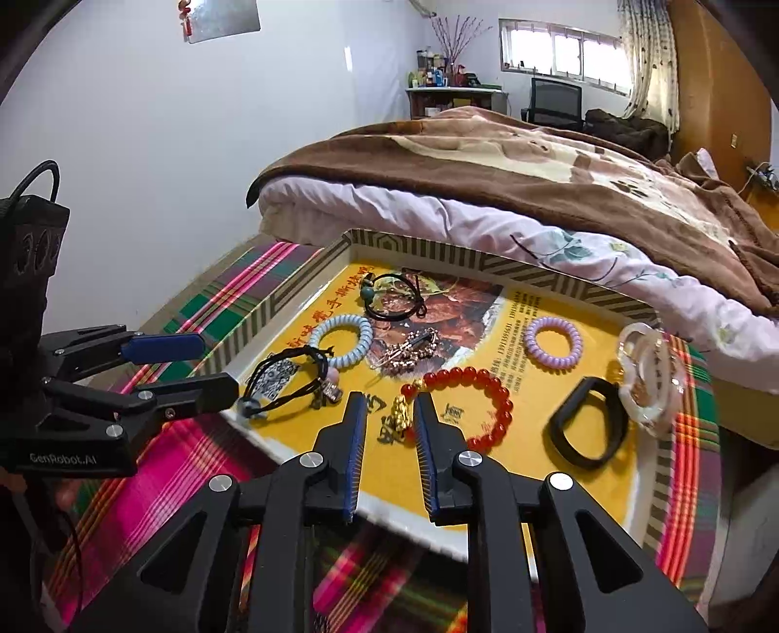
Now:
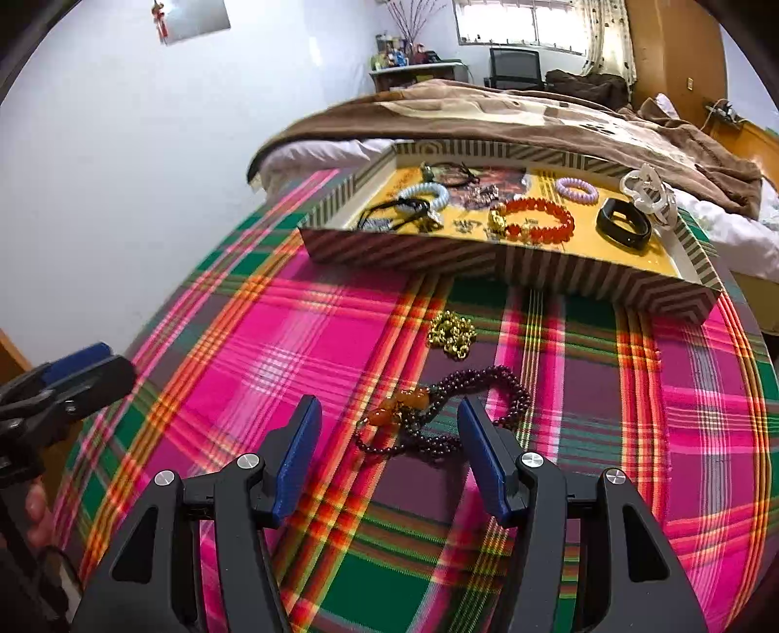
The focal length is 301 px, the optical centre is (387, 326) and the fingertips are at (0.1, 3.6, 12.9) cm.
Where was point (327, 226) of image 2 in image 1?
[226, 370]
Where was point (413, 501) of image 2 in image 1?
out of view
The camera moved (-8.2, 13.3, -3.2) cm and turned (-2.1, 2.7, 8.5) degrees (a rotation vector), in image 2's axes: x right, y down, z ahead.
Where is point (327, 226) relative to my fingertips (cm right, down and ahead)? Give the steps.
Match in image 1: (226, 370)
Lens distortion: too large to triangulate
Estimated depth ≈ 25.1 cm
Right of the camera ≈ -5.2 cm
Down from the camera ≈ -8.9 cm
From the fingertips = (right, down, depth) − fingertips = (-5.2, -8.9, 25.1) − (0.1, 3.6, 12.9) = (-5.3, -12.5, 12.2) cm
Between the fingers? no
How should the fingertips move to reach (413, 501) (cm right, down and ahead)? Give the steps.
Match in image 1: out of view, so can't triangulate
Estimated depth ≈ 11.2 cm
Right of the camera ≈ 1.1 cm
Down from the camera ≈ 7.4 cm
From the fingertips = (right, down, depth) − fingertips = (1.1, 7.4, 11.2) − (0.1, 3.6, 12.9) = (1.0, 3.8, -1.7) cm
Between the fingers? no
